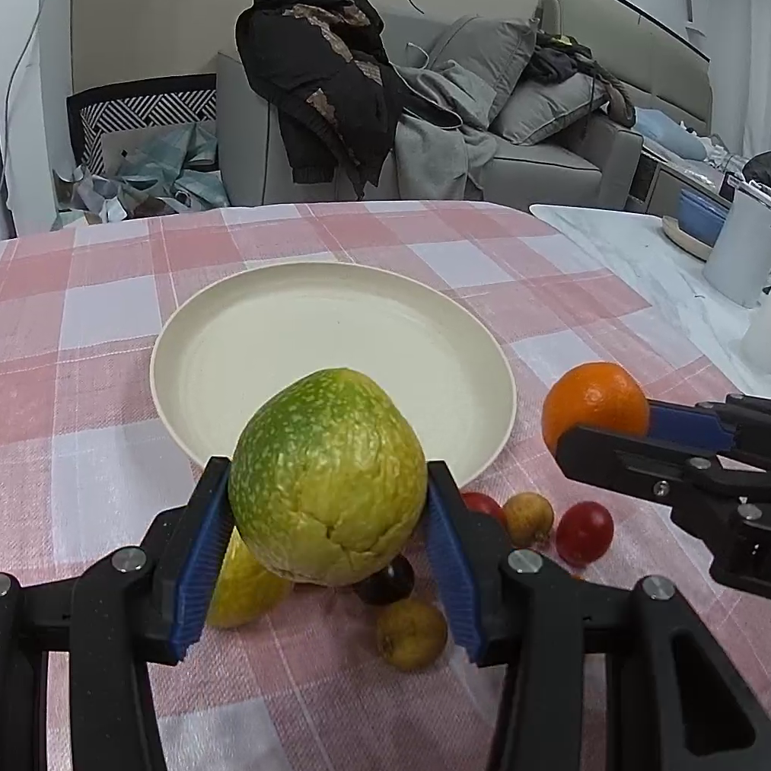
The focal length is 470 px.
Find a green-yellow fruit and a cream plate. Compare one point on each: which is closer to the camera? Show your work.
Green-yellow fruit: pixel (329, 477), depth ≈ 9.0 cm
Cream plate: pixel (261, 329), depth ≈ 29.0 cm
Comparison: 9.0 < 29.0
Answer: green-yellow fruit
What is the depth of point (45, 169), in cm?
95.5
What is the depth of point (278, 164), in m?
0.937
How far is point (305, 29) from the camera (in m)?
0.803
